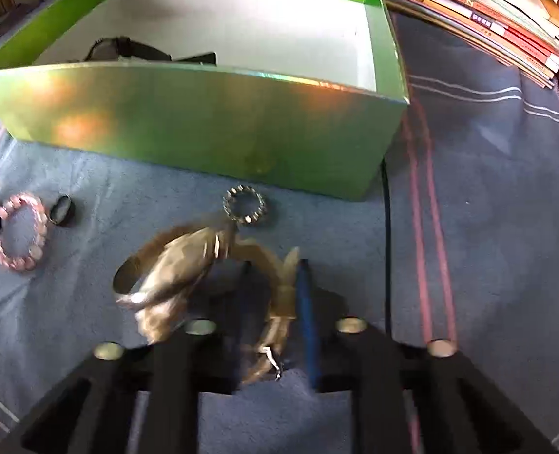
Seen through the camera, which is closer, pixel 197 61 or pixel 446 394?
pixel 446 394

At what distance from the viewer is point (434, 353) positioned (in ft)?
0.224

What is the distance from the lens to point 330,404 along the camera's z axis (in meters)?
0.117

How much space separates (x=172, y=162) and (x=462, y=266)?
17.7 cm

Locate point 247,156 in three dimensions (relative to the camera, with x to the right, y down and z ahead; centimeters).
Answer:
(-1.6, -3.5, 14.5)

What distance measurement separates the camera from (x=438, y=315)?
136 millimetres

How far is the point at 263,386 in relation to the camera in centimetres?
12.0

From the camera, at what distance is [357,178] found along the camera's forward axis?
0.144m

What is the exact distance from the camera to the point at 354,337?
0.250 ft

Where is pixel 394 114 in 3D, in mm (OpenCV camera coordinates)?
(45, -43, 105)

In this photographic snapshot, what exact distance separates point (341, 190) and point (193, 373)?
0.391 ft

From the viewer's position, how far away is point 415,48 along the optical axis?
24.2 cm

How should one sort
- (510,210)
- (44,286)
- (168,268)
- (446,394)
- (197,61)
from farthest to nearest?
(197,61) → (510,210) → (44,286) → (168,268) → (446,394)

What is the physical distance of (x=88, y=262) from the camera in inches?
5.47

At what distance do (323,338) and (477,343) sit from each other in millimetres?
112

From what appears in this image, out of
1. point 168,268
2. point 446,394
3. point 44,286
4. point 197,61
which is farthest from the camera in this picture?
point 197,61

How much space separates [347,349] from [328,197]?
0.103 meters

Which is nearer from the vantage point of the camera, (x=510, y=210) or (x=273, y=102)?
(x=273, y=102)

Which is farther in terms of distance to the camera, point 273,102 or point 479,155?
point 479,155

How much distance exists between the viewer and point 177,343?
0.073 metres

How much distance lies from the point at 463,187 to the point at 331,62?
5.83 inches

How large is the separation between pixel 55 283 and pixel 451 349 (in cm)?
18.2

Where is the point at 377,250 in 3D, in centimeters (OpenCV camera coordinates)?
(5.1, 1.3, 15.2)
